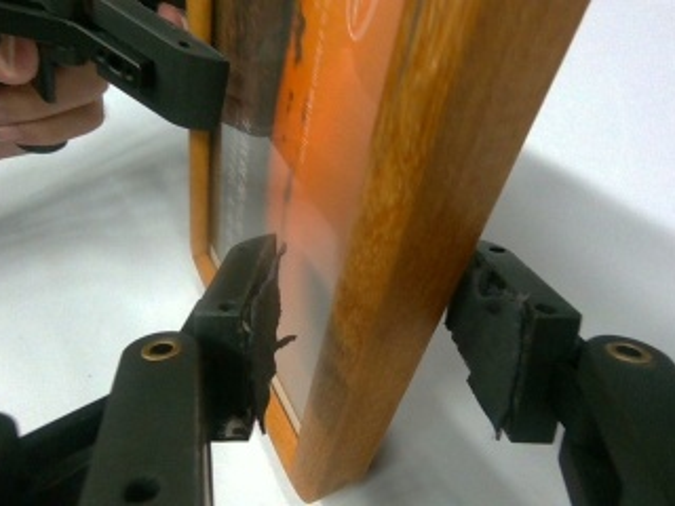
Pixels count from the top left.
Prompt: Depth to the spot at pixel (13,127), please.
Response: 0.202 m

Prompt: More than 0.14 m between the camera and the spot at pixel (110,226)?
Response: yep

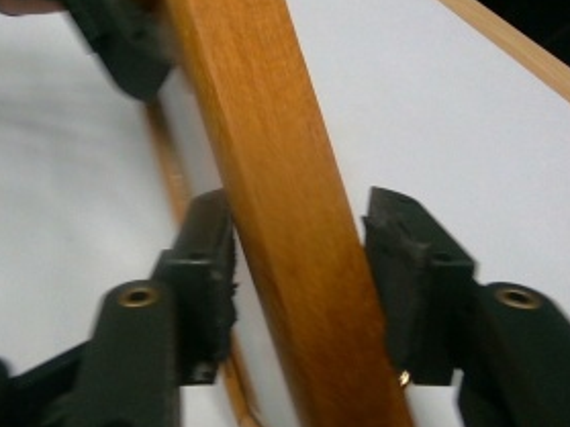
Prompt: Depth to the spot at pixel (199,266), please.
Response: 0.073 m

Prompt: More than 0.17 m between the camera and the spot at pixel (191,295)?
Response: nope

